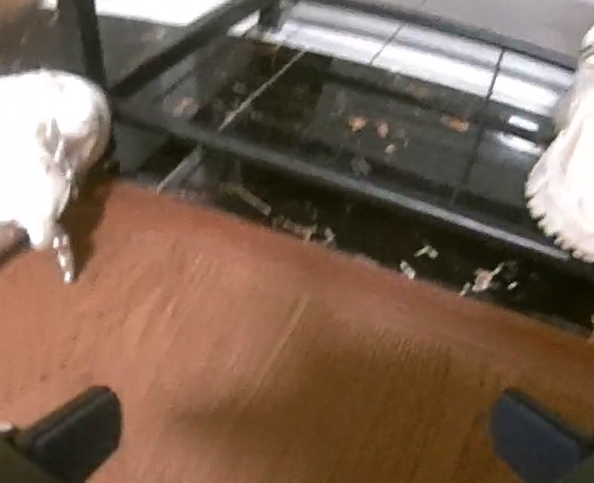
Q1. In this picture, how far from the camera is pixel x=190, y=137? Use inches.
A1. 14 in.

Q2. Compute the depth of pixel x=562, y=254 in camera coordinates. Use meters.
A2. 0.30 m.

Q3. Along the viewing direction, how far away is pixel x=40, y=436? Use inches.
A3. 4 in.

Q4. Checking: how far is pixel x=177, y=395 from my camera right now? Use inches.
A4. 11 in.

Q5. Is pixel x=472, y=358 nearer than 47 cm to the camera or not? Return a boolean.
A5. True

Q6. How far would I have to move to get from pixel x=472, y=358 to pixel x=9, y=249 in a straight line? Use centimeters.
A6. 31 cm.

